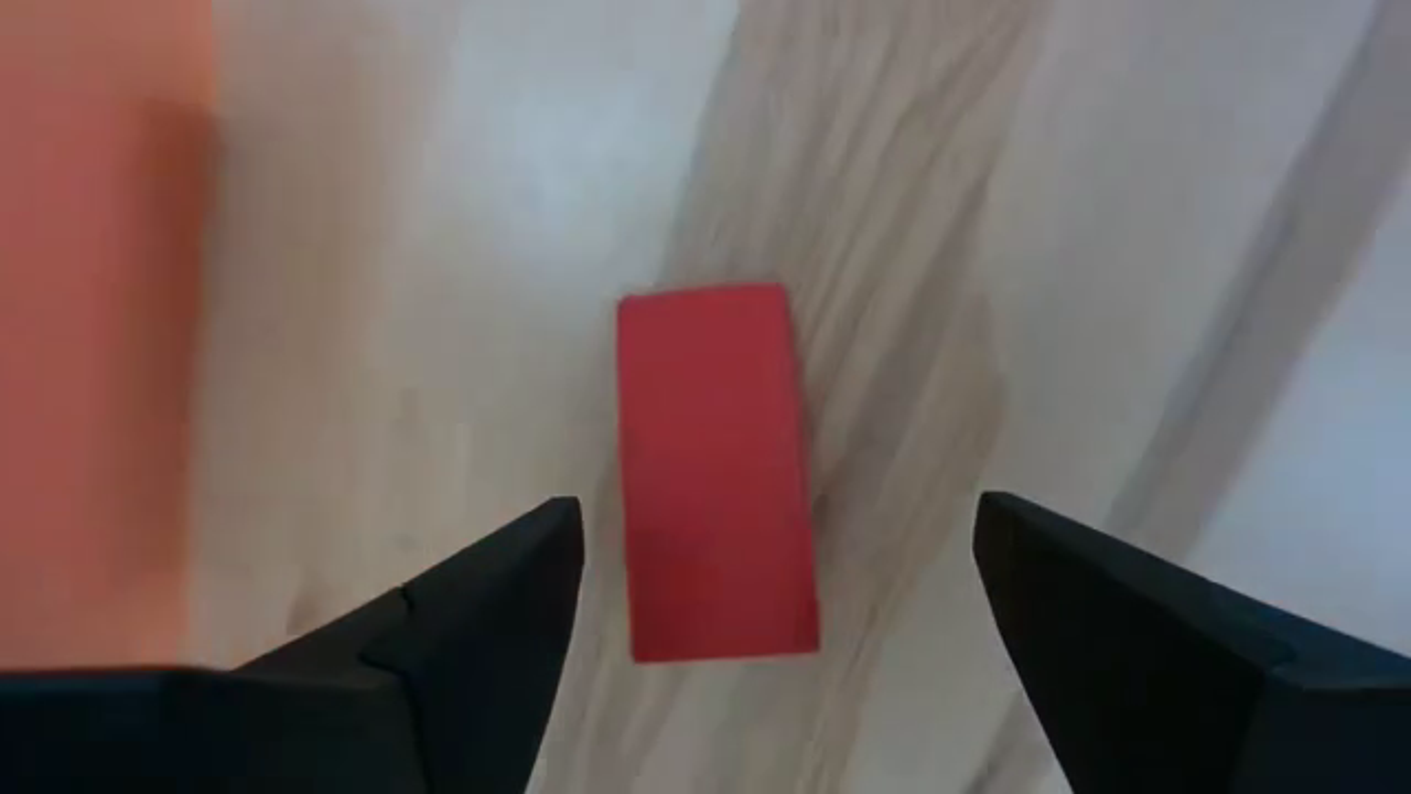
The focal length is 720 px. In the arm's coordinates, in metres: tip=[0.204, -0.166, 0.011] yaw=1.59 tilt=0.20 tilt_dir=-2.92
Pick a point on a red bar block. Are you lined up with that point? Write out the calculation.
Red bar block: at (711, 468)
Where the gripper would land: (776, 515)
Error right in the image ≈ -0.011 m
Error up in the image ≈ 0.007 m
Image right, in the arm's axes = (cos(yaw), sin(yaw)) = (cos(1.59), sin(1.59)) = (-0.019, 1.000)
Image up, in the arm's axes = (-sin(yaw), cos(yaw)) = (-1.000, -0.019)
Move = error right × image right + error up × image up = -0.011 × (-0.019, 1.000) + 0.007 × (-1.000, -0.019) = (-0.007, -0.011) m
Target = tip + move = (0.204, -0.166) + (-0.007, -0.011) = (0.197, -0.177) m
Distance to move = √((-0.007)² + (-0.011)²) = 0.013 m
Lined up (within 0.02 m)? 0.013 < 0.02, so yes
